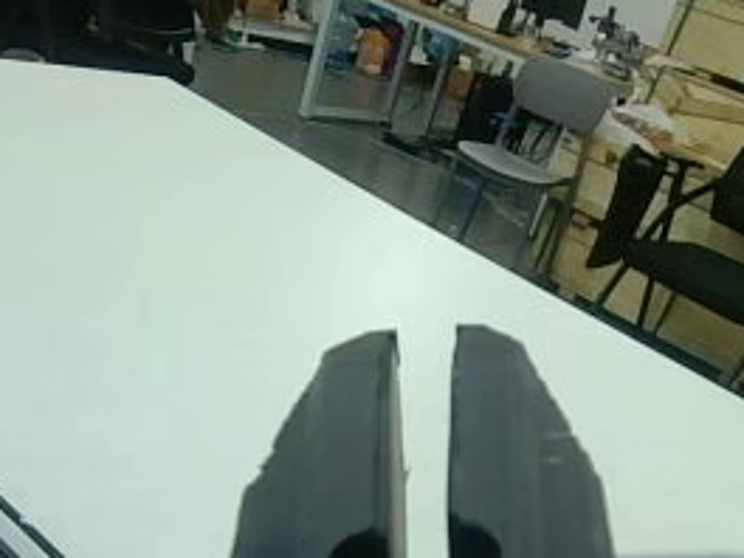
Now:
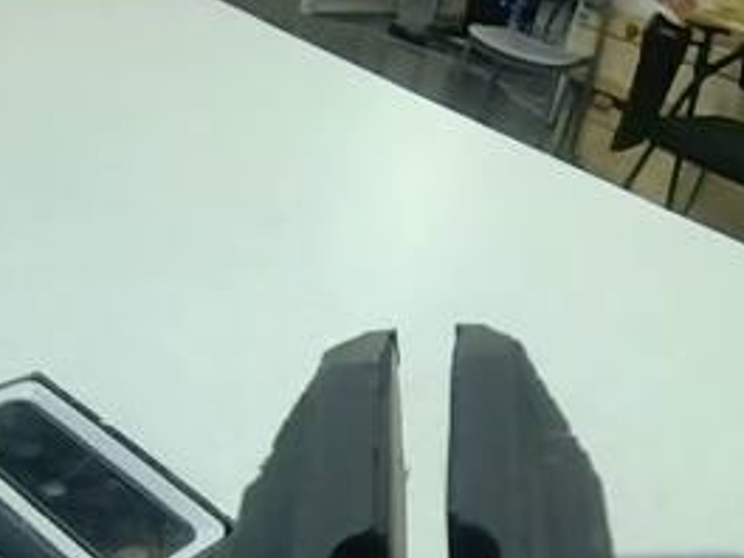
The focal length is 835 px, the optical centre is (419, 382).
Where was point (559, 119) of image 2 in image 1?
[539, 233]
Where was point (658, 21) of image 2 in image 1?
[635, 150]
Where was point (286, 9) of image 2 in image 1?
[284, 112]
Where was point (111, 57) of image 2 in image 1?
[96, 150]
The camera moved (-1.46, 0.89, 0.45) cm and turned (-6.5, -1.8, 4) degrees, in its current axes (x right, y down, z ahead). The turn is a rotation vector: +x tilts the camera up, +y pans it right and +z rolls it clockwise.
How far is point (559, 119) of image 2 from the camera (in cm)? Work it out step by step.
Same point in image 1: (539, 233)
Lens distortion: small
Corrected for the turn = (539, 233) rotated by (6.5, 1.8, -4) degrees = (555, 123)
Disparity in x = 555 - 559 = -4 px, too small to triangulate
Depth by eye ~ 284.5 cm
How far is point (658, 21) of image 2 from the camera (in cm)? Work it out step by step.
Same point in image 1: (635, 150)
Lens distortion: small
Corrected for the turn = (635, 150) rotated by (6.5, 1.8, -4) degrees = (652, 25)
Disparity in x = 652 - 658 = -6 px, too small to triangulate
Depth by eye ~ 205.8 cm
